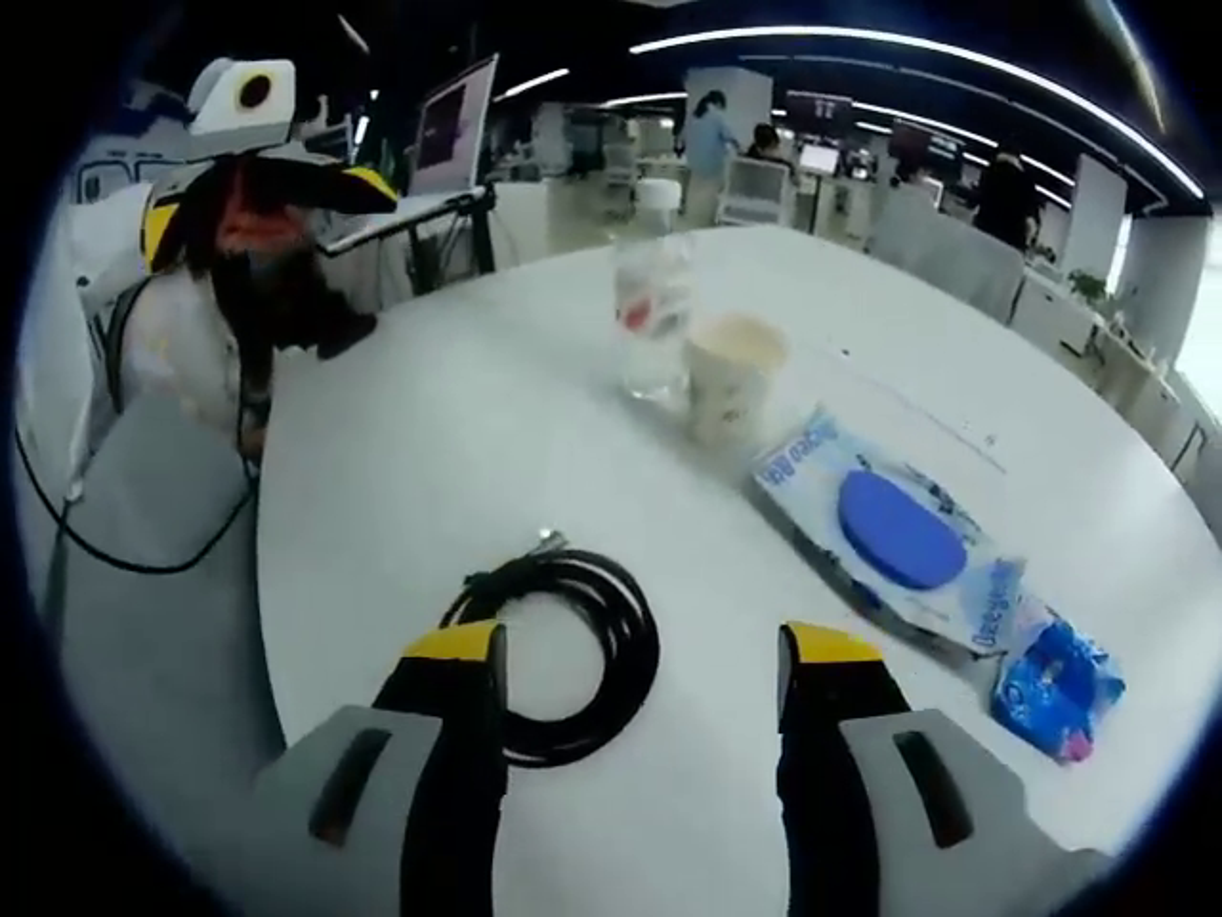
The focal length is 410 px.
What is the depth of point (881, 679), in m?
0.068
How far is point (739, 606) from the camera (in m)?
0.202
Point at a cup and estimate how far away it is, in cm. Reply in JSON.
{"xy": [736, 354], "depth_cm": 24.6}
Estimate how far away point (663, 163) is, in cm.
358.7
